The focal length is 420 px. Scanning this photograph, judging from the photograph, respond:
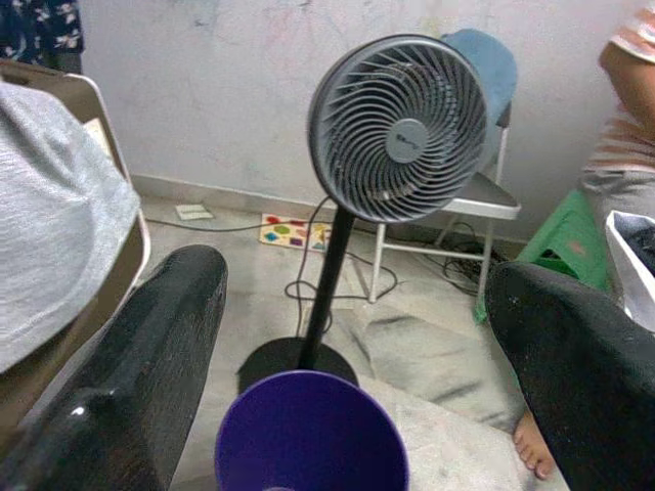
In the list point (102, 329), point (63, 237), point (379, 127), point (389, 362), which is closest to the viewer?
point (102, 329)

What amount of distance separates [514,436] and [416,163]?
2.653ft

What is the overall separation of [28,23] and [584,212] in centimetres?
129.2

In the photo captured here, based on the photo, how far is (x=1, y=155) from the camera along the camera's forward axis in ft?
0.745

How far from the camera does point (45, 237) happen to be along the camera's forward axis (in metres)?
0.239

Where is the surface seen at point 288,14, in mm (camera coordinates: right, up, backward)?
(-130, 686, -1239)

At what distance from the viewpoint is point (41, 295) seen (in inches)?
9.47

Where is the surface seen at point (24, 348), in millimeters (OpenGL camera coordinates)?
(-171, -58, -231)

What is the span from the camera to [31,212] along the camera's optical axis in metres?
0.232

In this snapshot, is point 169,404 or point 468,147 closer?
point 169,404

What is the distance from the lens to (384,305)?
1.299m

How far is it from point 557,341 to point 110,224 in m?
0.319

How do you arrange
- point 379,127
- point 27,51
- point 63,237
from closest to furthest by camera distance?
point 63,237
point 379,127
point 27,51

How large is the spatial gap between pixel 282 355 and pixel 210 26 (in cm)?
96.8

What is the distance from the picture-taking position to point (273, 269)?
1.308 m

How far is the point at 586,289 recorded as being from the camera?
7.8cm

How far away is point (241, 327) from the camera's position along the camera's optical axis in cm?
108.2

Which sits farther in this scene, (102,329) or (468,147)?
(468,147)

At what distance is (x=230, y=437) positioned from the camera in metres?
0.585

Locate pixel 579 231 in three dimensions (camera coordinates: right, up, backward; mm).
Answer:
(637, 33, -1066)

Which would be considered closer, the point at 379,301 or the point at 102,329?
the point at 102,329

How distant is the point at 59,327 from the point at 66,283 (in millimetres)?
27

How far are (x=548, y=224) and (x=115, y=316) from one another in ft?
4.208
